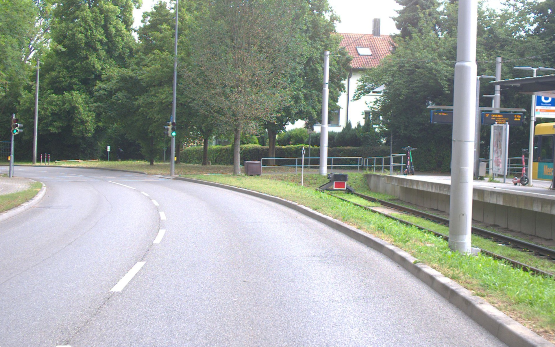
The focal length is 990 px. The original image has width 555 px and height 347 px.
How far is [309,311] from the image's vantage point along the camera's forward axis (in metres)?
9.71

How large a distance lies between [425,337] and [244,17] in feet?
136

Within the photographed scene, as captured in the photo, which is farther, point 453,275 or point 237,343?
point 453,275

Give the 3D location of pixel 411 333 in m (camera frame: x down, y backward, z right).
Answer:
(1.43, -8.74, 1.20)

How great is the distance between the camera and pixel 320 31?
5847 centimetres

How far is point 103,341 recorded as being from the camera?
26.4 feet

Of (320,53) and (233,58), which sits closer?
(233,58)

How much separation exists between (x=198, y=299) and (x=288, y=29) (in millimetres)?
38578

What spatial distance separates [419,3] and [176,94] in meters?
17.5

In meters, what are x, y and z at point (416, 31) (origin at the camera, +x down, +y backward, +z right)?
(-9.09, -65.46, 9.33)

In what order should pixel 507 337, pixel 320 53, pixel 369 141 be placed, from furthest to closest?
pixel 369 141 > pixel 320 53 > pixel 507 337

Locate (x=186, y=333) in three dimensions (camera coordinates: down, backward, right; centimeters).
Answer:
(141, -859, -77)

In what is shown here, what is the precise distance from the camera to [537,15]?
59672mm

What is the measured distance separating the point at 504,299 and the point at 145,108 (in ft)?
189

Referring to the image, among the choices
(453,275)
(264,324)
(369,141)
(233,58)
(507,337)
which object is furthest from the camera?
(369,141)

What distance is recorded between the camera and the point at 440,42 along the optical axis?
187 feet

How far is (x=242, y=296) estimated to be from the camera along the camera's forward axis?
421 inches

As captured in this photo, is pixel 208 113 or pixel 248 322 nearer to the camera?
pixel 248 322

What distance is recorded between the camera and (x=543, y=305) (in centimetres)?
930

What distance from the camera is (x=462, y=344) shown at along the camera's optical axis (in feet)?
26.6

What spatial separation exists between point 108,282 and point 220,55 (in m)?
36.7

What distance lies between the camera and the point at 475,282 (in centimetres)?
1111

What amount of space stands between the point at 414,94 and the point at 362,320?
2098 inches
